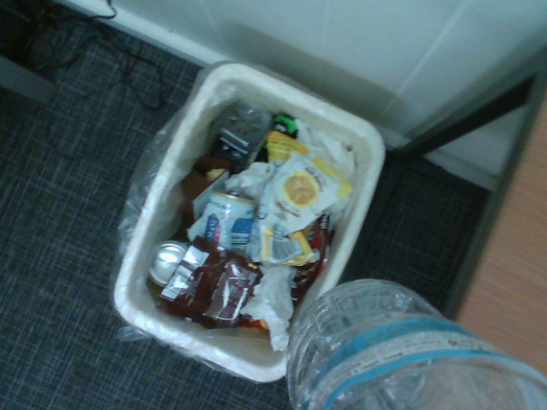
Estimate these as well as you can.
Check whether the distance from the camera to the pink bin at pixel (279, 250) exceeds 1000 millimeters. no pink bin visible
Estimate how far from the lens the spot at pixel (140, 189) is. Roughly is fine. 699 millimeters
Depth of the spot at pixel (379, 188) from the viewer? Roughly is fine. 1029 millimeters
